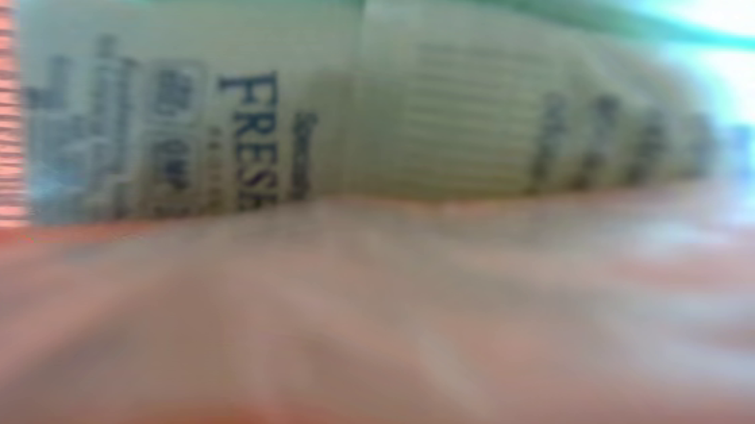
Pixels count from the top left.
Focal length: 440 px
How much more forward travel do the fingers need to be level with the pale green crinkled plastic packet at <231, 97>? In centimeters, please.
6.7 centimeters more.
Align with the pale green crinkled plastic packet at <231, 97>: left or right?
left
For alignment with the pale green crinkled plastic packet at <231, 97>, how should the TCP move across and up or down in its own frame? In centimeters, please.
Shift 2.8 centimeters left and 4.9 centimeters up.
